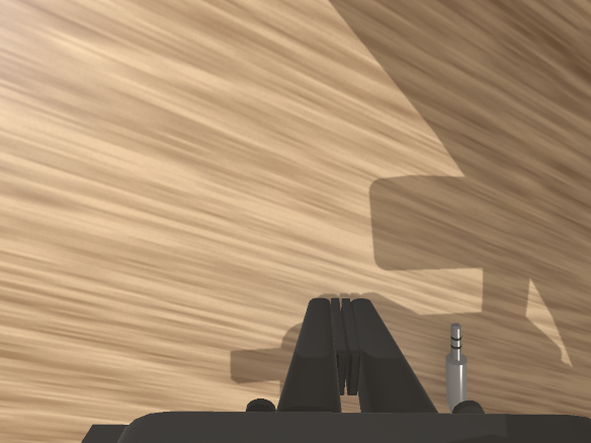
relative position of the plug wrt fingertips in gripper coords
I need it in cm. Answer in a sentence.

The three-part move needed to put the fingertips on the plug is 4.2 cm right, 2.8 cm down and 1.0 cm forward.

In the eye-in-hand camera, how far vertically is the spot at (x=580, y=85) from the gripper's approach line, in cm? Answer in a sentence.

Seen from the wrist camera, the spot at (x=580, y=85) sits off the gripper axis vertically, at 6.3 cm up.

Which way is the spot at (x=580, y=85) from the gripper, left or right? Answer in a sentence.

For alignment with the spot at (x=580, y=85), the direction of travel is right.

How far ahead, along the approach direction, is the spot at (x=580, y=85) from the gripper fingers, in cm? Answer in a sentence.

The forward distance from the fingertips along the tool axis to the spot at (x=580, y=85) is 3.0 cm.

